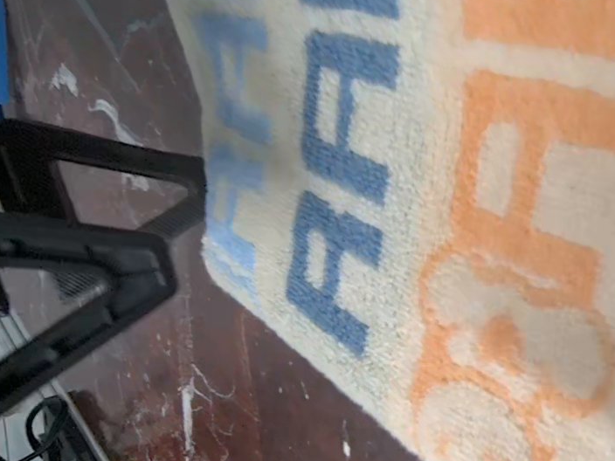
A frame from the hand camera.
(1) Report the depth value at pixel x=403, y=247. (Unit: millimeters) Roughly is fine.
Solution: Approx. 148 mm
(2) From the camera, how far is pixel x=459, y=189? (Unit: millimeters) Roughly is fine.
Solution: Approx. 129 mm
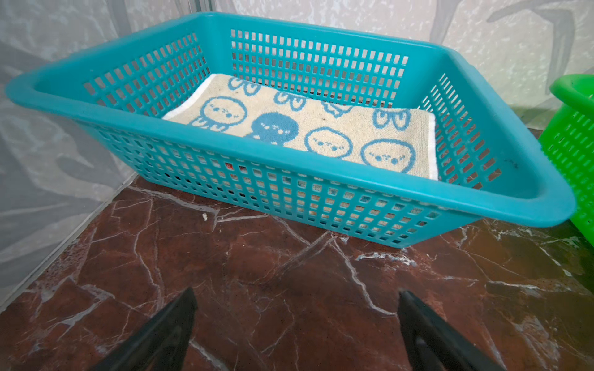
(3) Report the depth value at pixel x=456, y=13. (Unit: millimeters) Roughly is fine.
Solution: Approx. 314 mm
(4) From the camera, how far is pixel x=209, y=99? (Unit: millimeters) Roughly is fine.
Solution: Approx. 237 mm
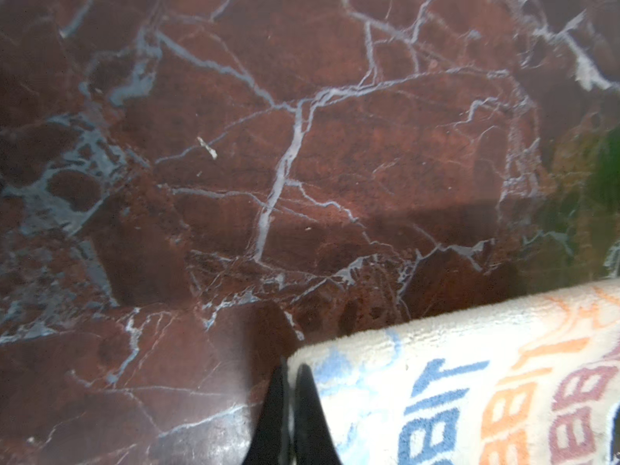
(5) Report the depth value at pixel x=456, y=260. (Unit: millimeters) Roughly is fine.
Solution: Approx. 175 mm
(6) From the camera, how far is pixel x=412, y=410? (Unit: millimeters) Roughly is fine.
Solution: Approx. 130 mm
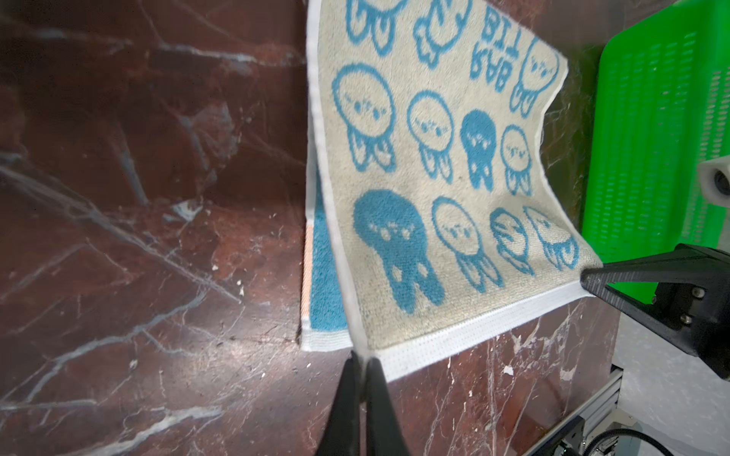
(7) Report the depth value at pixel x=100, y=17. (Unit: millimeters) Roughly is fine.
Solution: Approx. 110 mm
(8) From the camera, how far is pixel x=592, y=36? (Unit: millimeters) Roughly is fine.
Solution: Approx. 315 mm
